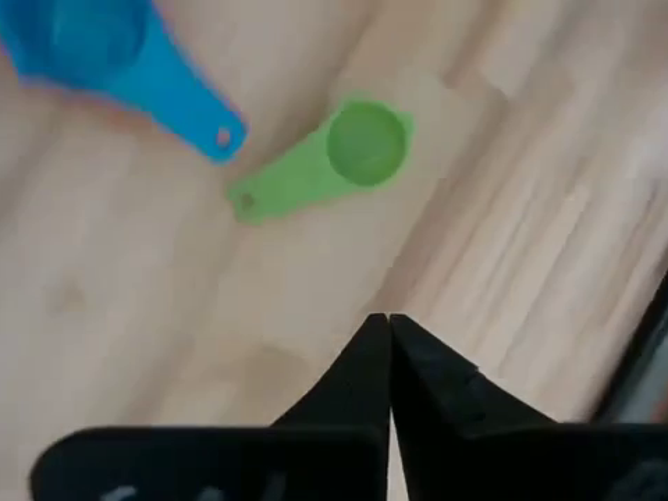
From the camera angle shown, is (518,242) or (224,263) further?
(518,242)

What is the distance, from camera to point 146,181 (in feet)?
1.006

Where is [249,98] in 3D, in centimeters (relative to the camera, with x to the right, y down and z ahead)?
(-5.8, -10.5, 31.6)

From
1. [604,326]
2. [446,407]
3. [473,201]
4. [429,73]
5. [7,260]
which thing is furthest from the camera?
[604,326]

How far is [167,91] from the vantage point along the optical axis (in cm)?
24.5

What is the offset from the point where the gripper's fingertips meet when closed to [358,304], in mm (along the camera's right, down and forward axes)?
(6, 24, 254)

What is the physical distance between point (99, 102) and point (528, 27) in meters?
0.330

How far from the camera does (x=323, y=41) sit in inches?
12.77

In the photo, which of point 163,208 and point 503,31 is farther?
point 503,31

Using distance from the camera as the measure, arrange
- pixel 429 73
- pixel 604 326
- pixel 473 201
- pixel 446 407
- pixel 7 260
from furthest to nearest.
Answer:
pixel 604 326 → pixel 473 201 → pixel 429 73 → pixel 7 260 → pixel 446 407

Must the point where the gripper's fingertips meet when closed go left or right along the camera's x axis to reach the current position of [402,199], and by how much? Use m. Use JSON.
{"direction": "right", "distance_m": 0.041}

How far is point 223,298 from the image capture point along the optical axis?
333 millimetres

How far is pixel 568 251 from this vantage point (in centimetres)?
41.3

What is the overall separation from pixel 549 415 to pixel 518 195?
0.223 metres

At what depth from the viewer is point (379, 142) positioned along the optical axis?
32.3cm

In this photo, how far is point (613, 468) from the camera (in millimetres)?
36

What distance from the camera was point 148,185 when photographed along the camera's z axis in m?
0.307

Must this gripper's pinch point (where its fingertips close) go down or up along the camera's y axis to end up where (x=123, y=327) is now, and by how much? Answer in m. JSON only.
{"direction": "down", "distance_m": 0.034}

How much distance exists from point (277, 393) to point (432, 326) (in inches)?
5.48

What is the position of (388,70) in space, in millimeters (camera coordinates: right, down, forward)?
(42, -135, 340)

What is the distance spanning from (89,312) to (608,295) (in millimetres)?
452

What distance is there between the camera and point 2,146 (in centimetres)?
28.1

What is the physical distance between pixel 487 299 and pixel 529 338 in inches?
2.53

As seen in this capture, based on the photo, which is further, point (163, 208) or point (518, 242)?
point (518, 242)

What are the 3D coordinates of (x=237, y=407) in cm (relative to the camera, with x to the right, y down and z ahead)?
(-7.4, 12.0, 34.8)

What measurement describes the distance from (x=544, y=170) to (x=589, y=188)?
54mm

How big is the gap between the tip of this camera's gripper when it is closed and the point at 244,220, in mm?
234
